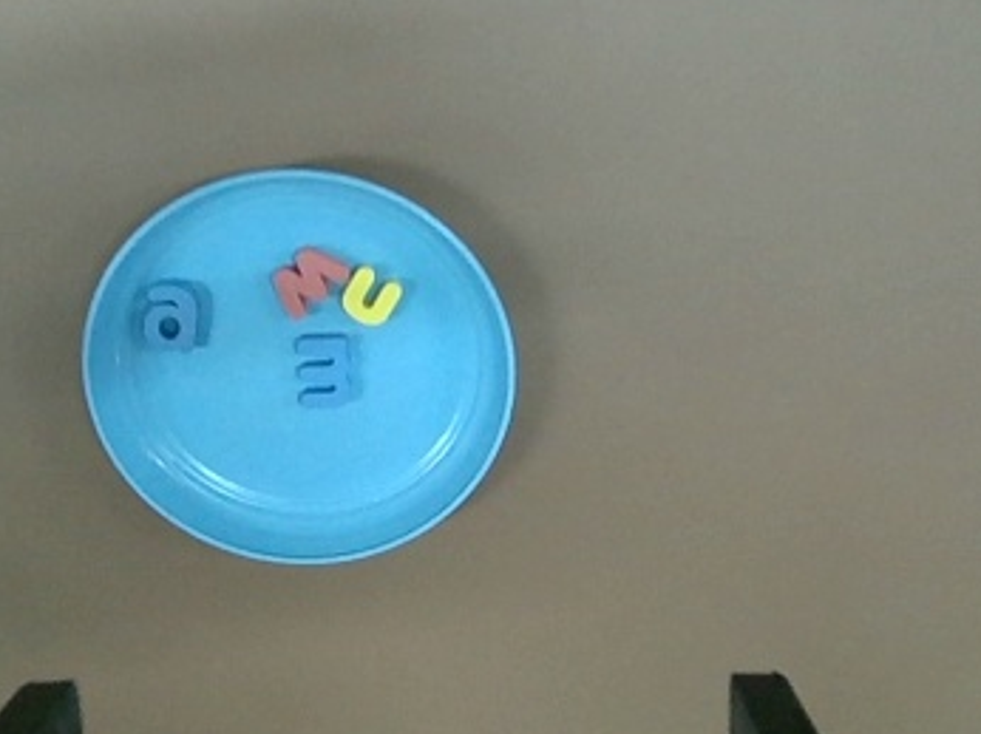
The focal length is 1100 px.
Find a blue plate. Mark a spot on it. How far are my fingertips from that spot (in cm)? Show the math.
Where the fingertips would meet: pixel (410, 693), depth ≈ 16.4 cm
Blue plate: pixel (296, 338), depth ≈ 51.6 cm
Forward = object depth - fingertip depth = 51.6 - 16.4 = 35.2 cm
Right of the fingertips ≈ -7.6 cm
Down from the fingertips ≈ -3.9 cm
Total distance = sqrt(forward^2 + right^2 + down^2) = sqrt(35.2^2 + (-7.6)^2 + (-3.9)^2) = 36.2 cm
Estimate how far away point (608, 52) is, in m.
0.479
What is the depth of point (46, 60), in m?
0.475
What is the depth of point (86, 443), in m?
0.538
